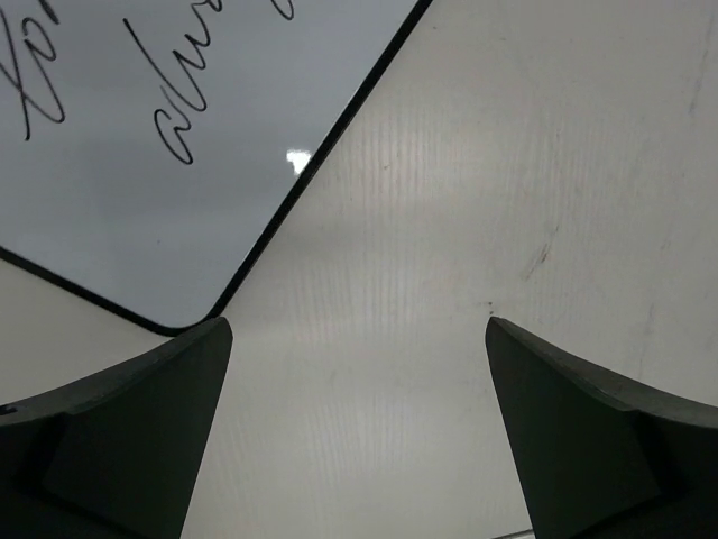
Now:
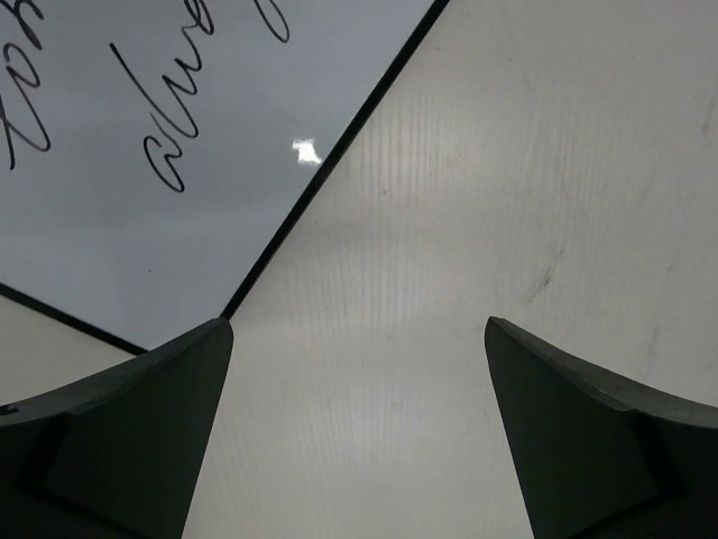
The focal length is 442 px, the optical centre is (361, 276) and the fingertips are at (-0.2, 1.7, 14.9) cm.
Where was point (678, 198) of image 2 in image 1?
[668, 176]
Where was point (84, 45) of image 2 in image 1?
[98, 19]
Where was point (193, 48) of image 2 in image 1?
[202, 25]
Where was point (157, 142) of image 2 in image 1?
[167, 114]
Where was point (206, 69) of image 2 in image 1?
[215, 45]
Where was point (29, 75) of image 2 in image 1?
[46, 49]
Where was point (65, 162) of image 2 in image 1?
[75, 141]
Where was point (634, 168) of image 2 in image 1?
[625, 147]
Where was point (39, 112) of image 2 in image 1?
[55, 85]
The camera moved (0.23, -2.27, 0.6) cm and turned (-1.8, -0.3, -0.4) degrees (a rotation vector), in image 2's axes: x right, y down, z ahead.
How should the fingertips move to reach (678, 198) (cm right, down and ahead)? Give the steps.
Match in image 1: (668, 176)
Lens distortion: small
With the camera's turn undone = (668, 176) rotated by (1.8, 0.3, 0.4) degrees = (675, 163)
Parallax in y = 163 - 198 = -35 px
Pixels from centre = 163 - 276 = -113 px
Depth = (focal length * move down - pixels from centre * move ahead) / parallax = (442 * (-2.27) - (-113) * 0.6) / (-35) = (-1003.34 - (-67.8)) / (-35) = -935.54 / (-35) = 26.7 cm
Right of the camera ≈ 19.4 cm
Down from the camera ≈ -4.8 cm
From the fingertips = (right, down, depth) - fingertips = (19.4, -4.8, 26.7) - (-0.2, 1.7, 14.9) = (19.6, -6.5, 11.8) cm
Would the fingertips close on that exact spot? no
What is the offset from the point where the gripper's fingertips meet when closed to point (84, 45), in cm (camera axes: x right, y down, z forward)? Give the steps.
Match in image 1: (98, 19)
Lens distortion: small
With the camera's turn undone = (98, 19) rotated by (1.8, 0.3, 0.4) degrees = (98, -1)
Parallax in y = -1 - 45 = -46 px
Pixels from centre = -1 - 276 = -277 px
Depth = (focal length * move down - pixels from centre * move ahead) / parallax = (442 * (-2.27) - (-277) * 0.6) / (-46) = (-1003.34 - (-166.2)) / (-46) = -837.14 / (-46) = 18.2 cm
Right of the camera ≈ -11.6 cm
Down from the camera ≈ -9.7 cm
From the fingertips = (right, down, depth) - fingertips = (-11.6, -9.7, 18.2) - (-0.2, 1.7, 14.9) = (-11.4, -11.4, 3.3) cm
Would the fingertips close on that exact spot? no
